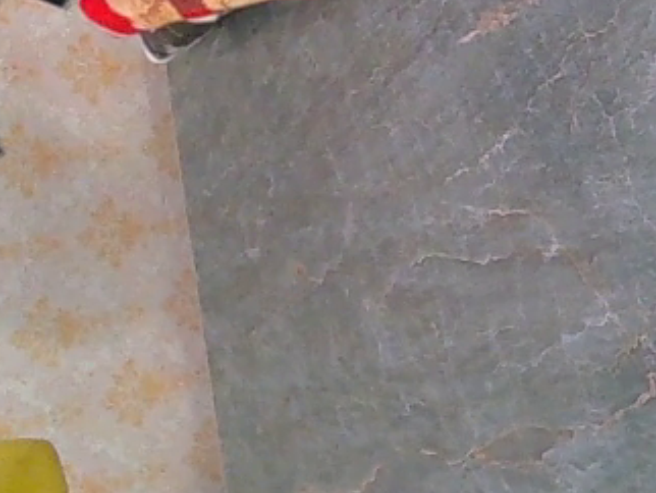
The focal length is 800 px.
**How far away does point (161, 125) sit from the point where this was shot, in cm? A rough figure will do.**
around 74 centimetres

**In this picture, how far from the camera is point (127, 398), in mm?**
around 740 millimetres

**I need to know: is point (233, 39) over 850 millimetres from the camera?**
no

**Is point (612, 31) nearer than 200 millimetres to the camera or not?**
no

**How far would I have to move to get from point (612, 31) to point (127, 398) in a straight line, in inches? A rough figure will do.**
around 23 inches

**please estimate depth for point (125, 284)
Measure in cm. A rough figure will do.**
around 73 centimetres

